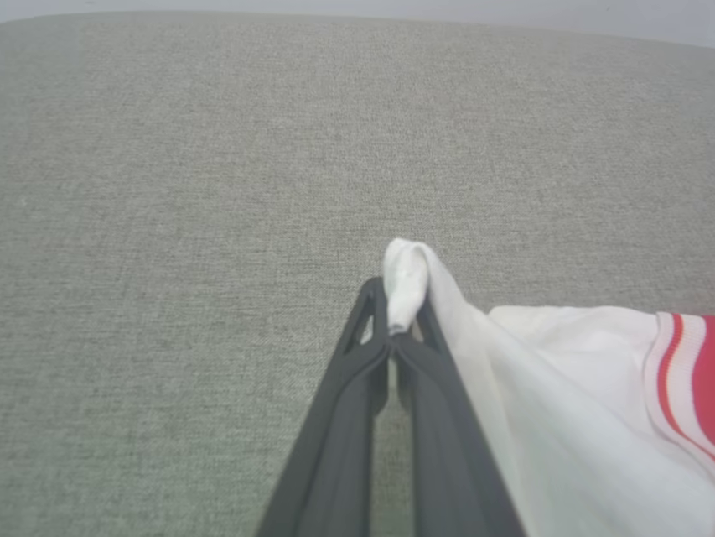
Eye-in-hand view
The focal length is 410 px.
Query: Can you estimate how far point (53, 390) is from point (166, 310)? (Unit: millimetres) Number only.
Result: 43
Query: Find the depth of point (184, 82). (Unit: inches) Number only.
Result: 10.5
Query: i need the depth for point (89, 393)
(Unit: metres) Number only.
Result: 0.149
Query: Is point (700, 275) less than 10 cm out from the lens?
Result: No
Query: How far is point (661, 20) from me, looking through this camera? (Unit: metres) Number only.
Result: 0.510
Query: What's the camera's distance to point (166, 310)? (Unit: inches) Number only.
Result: 6.6
